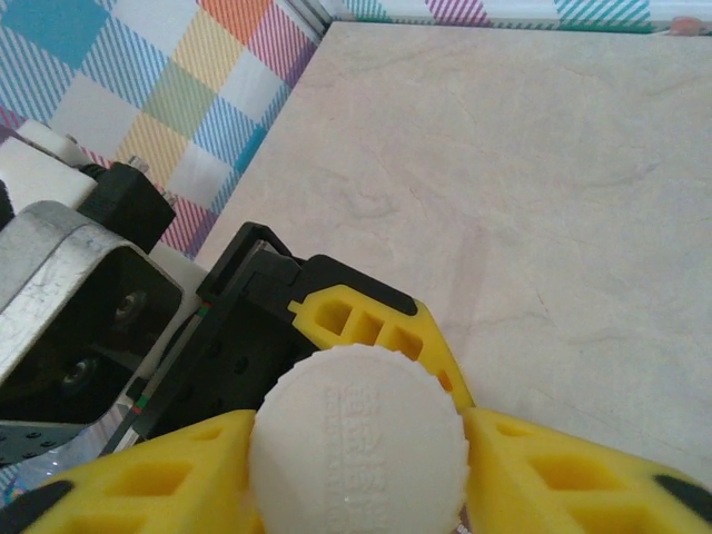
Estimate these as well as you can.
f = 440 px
[request] Judging by depth only, is point 213,396 nearer to the viewer than the cap at 356,444?
[reply] no
[request] Judging by depth only, is point 188,136 nearer to the viewer than point 210,391?
[reply] no
[request] Judging by depth only, is point 437,429 nearer to the viewer than point 353,169?
[reply] yes
[request] Judging by depth only, is point 364,477 nearer to the viewer than point 473,187?
[reply] yes
